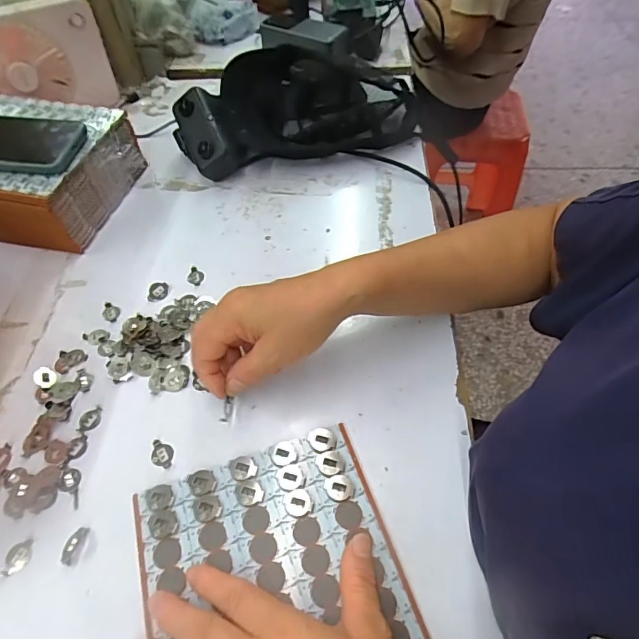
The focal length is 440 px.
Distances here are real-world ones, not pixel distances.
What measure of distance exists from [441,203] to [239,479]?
37.1 centimetres

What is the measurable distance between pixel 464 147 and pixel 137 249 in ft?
2.935

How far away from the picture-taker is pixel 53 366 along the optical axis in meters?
0.377

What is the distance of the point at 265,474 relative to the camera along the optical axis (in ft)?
1.042

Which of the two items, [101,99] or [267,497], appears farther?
[101,99]

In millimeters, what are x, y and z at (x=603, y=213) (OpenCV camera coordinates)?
(189, -70, 296)

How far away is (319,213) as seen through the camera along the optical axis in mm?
484

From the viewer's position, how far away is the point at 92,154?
1.466 feet

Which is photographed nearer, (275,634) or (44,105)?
(275,634)

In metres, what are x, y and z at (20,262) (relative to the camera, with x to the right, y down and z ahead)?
(-0.307, -0.058, 0.455)

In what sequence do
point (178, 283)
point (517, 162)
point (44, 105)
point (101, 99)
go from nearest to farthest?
point (178, 283), point (44, 105), point (101, 99), point (517, 162)

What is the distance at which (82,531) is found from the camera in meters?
0.301

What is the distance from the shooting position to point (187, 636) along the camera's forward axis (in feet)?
0.807

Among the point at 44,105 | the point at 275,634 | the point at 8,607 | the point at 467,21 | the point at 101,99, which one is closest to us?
the point at 275,634

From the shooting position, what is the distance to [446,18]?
84.2 cm

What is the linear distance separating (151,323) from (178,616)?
232mm

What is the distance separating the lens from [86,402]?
358 millimetres

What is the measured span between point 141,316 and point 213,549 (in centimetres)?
21.3

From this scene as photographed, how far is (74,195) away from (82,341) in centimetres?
15.2

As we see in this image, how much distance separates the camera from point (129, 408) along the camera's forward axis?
0.354 metres

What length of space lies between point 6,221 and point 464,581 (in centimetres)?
50.3

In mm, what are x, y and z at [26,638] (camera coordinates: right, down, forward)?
(-180, 196, 271)

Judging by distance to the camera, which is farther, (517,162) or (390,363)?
(517,162)
